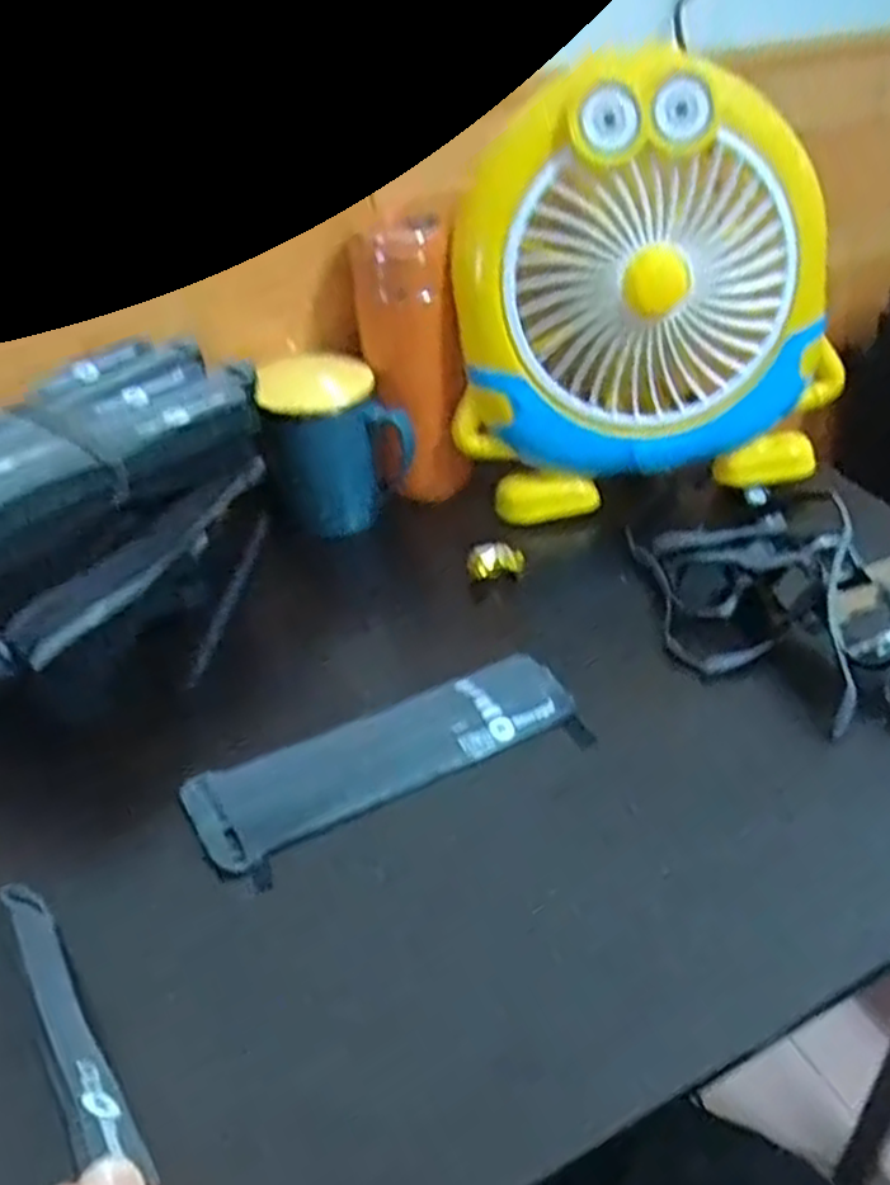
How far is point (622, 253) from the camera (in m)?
0.585
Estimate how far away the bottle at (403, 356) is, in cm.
65.1
